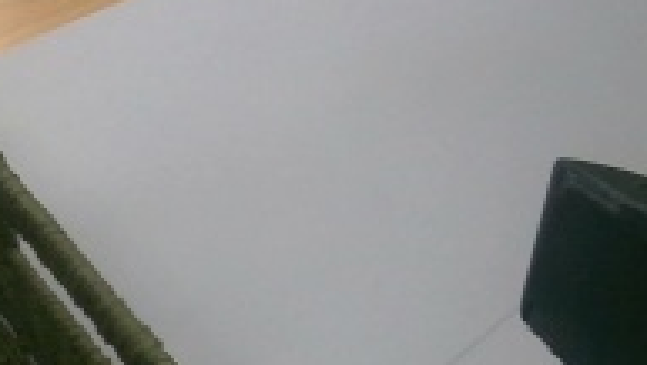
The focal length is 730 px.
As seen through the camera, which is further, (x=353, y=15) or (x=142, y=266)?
(x=353, y=15)

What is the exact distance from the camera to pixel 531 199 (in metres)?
0.40

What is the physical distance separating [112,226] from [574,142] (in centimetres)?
25.6

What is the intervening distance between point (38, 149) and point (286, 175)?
0.424 feet

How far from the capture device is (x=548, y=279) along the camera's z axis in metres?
0.10

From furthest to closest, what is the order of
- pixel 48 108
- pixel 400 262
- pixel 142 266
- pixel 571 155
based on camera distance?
pixel 571 155
pixel 48 108
pixel 400 262
pixel 142 266

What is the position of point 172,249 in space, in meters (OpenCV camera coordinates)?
(-0.071, 0.031, 0.333)

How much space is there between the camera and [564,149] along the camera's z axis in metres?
0.43

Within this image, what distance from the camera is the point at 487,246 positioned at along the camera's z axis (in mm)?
369

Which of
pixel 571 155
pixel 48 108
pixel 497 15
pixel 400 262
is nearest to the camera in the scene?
pixel 400 262

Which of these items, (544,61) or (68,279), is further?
(544,61)

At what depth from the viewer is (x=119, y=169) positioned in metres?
0.36

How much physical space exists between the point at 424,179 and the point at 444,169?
14 mm

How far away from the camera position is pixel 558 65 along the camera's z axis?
48.1 cm

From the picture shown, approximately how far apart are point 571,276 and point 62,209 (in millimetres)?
288

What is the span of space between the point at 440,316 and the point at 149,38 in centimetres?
23.7

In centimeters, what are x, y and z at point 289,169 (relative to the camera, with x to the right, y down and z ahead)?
(-1.9, -0.6, 38.1)

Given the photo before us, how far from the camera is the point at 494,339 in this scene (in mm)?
331

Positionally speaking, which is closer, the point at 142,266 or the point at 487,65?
the point at 142,266

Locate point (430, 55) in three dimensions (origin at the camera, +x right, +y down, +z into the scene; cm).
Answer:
(6.0, -7.5, 46.8)

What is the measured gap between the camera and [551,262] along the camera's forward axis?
0.324ft

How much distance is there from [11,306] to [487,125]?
276 millimetres

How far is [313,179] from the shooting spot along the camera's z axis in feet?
1.25
